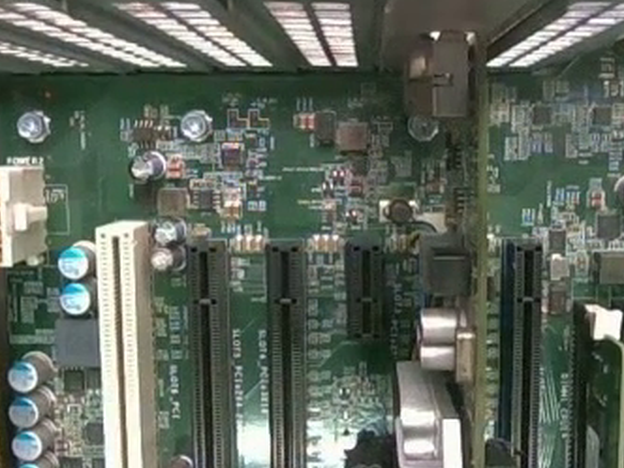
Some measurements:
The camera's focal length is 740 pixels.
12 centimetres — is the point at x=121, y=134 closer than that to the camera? no
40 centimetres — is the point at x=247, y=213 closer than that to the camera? yes
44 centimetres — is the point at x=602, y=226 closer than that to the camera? yes
